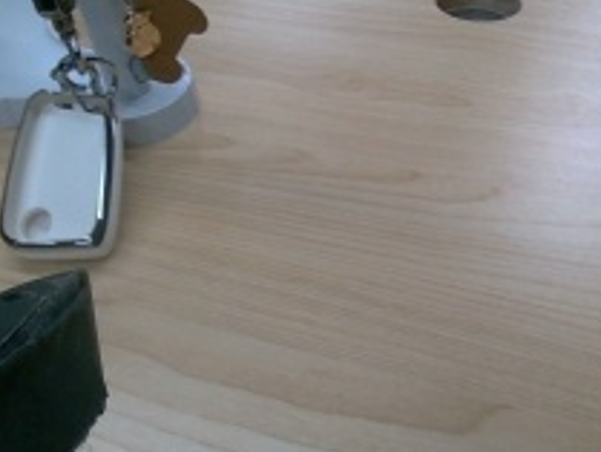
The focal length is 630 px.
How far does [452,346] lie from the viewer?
7.70 inches

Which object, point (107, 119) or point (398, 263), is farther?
point (107, 119)

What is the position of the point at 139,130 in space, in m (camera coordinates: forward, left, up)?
(0.281, 0.069, 0.041)

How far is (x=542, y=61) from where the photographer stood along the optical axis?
0.31 meters

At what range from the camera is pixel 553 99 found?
11.32 inches

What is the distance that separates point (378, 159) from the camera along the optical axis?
0.27 m

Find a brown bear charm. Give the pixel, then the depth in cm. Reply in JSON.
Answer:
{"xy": [165, 7], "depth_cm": 26.6}

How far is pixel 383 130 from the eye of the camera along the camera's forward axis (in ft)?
0.92

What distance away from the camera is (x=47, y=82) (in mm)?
304

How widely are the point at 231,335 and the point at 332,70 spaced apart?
0.540 ft

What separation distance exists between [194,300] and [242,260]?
23 mm

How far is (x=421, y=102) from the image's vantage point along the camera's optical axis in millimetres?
293

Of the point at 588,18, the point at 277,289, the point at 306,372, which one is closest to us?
the point at 306,372

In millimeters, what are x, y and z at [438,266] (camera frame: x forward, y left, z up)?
(220, -50, -14)

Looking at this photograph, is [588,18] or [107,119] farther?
[588,18]

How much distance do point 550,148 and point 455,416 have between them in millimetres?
138

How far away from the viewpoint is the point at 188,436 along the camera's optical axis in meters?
0.18
